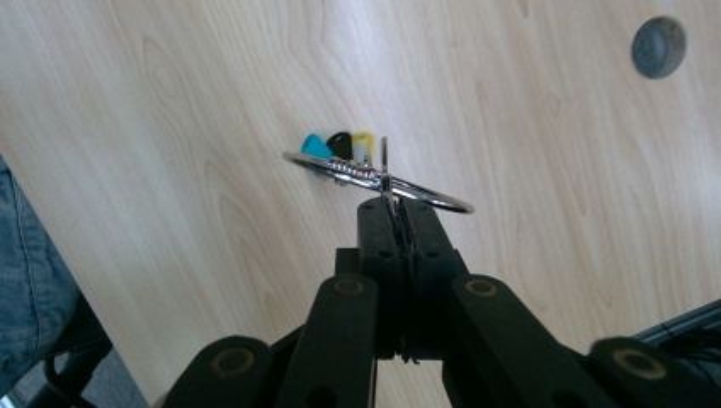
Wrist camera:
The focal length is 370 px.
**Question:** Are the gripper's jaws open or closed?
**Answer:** Closed on a metal ring

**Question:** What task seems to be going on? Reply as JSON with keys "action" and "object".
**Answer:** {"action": "holding up", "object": "key ring with keys"}

**Question:** How much distance separates the camera from the small dark round disc at column 660, row 46? Roughly is fine. Spell it out.
**Answer:** Thirty-one centimetres

**Question:** How far from the camera would you say the spot at column 471, row 254 is? Roughly is fine. Spell it out.
**Answer:** Thirty-two centimetres

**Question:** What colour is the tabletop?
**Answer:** Light wood, beige

